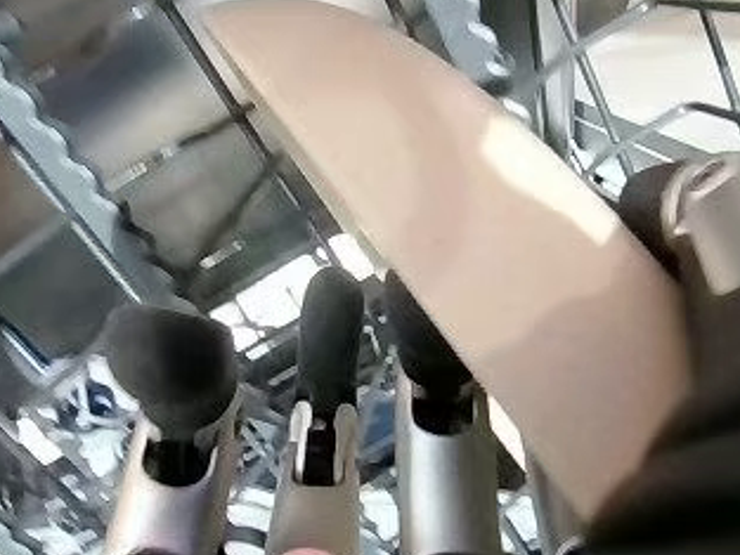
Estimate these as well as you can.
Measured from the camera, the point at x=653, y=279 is 8 cm away.
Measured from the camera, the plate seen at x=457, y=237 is 9 cm away.
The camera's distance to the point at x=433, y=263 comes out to 9 cm.
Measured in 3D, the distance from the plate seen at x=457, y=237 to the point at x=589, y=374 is 2 cm.
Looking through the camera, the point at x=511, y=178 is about 9 cm away.
